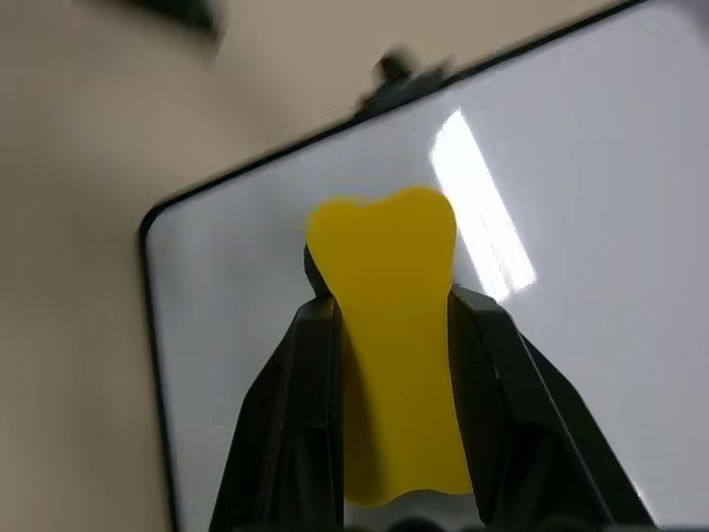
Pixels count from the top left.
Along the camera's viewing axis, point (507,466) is 6.5 cm out.
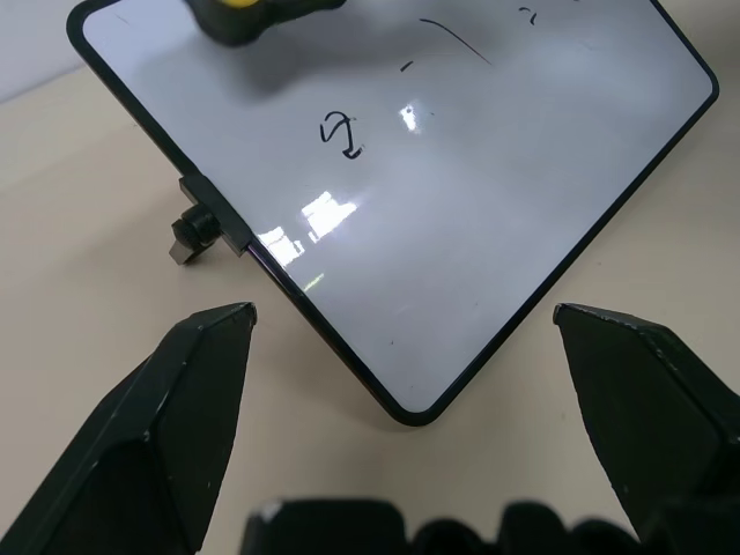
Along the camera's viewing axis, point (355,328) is 17.6 cm out.
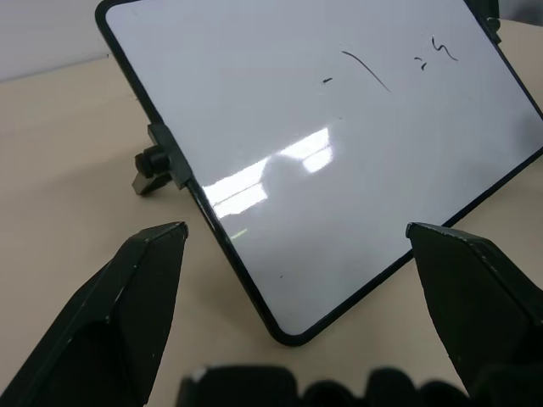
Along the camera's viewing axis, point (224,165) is 17.3 cm out.
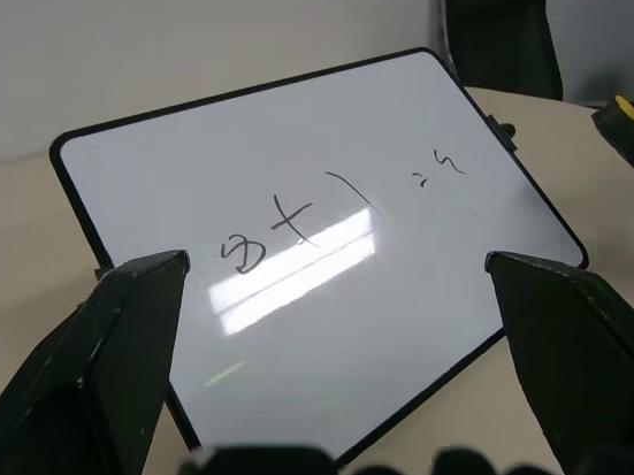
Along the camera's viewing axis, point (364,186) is 27.5 cm out.
